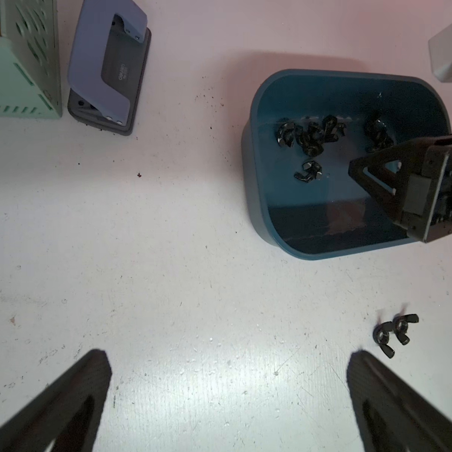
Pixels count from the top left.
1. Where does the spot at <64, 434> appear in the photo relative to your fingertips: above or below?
below
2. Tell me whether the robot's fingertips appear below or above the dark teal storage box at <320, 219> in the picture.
below
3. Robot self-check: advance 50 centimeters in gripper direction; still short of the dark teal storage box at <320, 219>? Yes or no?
no
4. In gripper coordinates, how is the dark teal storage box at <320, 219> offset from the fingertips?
right by 11.3 centimeters, then down by 4.6 centimeters, then forward by 21.1 centimeters
